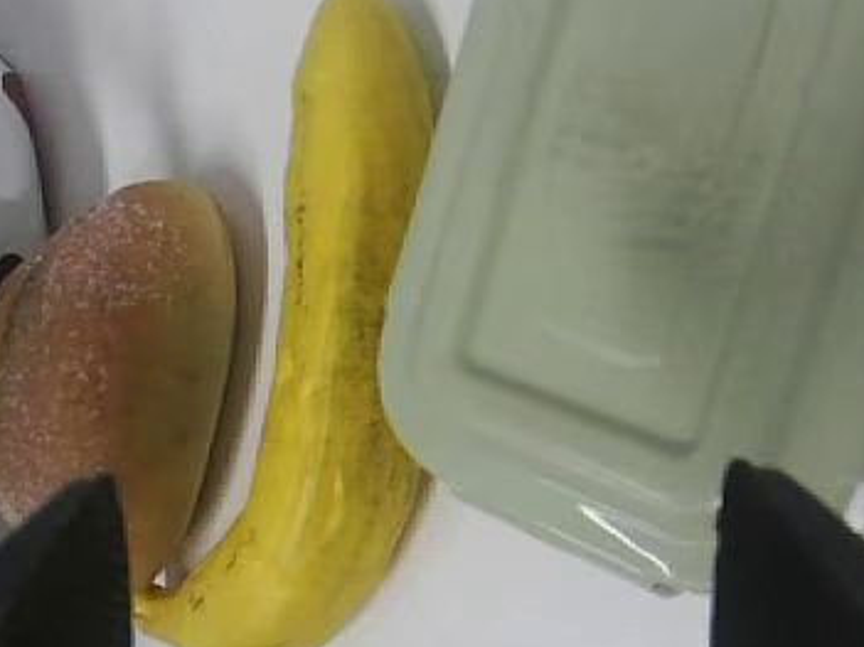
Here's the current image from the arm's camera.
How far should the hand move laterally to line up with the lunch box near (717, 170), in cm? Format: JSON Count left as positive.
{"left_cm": -5.5}
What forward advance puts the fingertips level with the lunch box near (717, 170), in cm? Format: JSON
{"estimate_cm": 10.4}
